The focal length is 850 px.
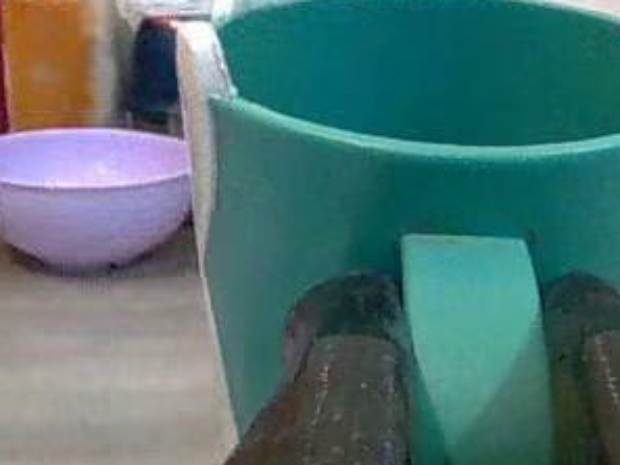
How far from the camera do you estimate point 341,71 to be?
0.164 metres

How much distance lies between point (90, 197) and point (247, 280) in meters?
0.359

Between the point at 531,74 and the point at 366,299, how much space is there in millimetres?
88

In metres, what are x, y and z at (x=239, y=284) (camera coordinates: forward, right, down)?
(0.126, -0.010, 0.008)

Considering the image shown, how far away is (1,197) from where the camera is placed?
470mm

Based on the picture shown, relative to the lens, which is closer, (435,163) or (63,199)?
(435,163)

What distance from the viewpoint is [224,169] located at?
0.115 metres

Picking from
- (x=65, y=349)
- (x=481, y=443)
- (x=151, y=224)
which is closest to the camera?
(x=481, y=443)

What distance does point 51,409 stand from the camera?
0.365 m

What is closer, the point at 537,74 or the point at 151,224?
the point at 537,74

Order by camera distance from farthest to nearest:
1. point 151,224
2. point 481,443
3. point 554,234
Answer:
point 151,224
point 554,234
point 481,443

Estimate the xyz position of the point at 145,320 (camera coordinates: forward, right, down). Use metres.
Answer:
(0.452, -0.087, 0.046)

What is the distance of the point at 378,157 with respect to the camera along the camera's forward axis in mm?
94

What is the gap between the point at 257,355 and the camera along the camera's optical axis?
0.428ft

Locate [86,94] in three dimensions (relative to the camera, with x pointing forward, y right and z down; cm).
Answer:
(61.1, -15.6, -9.7)

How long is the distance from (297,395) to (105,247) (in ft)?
1.428

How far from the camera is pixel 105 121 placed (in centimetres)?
62.5

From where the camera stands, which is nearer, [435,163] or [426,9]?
[435,163]

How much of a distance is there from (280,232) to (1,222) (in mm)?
409

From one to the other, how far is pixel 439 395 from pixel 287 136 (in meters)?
0.038

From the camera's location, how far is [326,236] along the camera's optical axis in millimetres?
105

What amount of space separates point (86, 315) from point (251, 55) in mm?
331

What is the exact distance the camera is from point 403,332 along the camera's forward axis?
8.4 cm
